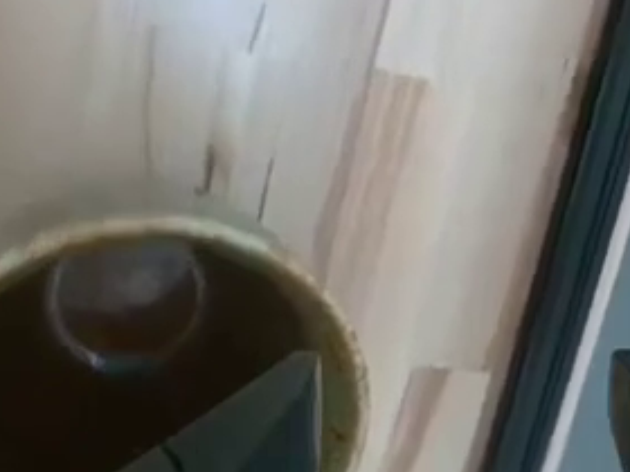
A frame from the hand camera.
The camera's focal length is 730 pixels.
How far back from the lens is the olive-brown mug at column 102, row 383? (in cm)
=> Maybe 26.3 cm.
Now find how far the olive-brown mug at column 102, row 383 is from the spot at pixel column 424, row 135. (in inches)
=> Just about 5.9 in.
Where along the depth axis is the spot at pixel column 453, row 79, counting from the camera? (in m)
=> About 0.287 m.
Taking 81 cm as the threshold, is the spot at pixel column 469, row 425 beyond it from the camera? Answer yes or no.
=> no
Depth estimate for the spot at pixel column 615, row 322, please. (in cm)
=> The camera is 144.8 cm from the spot at pixel column 615, row 322.
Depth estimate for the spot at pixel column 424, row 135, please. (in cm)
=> The spot at pixel column 424, row 135 sits about 28.8 cm away.
